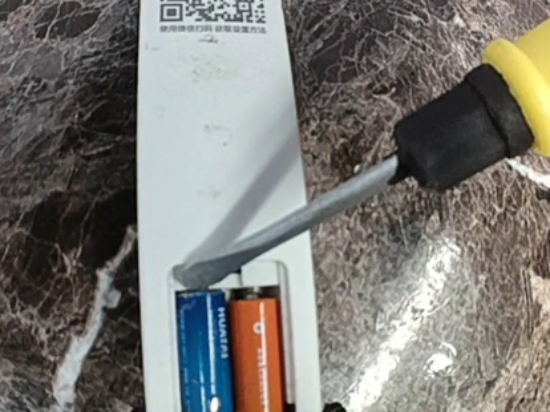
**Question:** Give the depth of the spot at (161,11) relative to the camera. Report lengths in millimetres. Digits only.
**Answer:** 98

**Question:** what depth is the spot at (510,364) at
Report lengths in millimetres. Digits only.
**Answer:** 122

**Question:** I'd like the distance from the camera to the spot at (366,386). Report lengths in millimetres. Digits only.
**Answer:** 111

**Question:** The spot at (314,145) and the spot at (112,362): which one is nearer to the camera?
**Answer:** spot at (112,362)

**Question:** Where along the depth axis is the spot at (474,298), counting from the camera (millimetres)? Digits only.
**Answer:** 125

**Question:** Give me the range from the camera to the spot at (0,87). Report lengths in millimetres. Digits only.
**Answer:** 107

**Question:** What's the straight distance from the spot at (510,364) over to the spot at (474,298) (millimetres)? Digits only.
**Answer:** 26

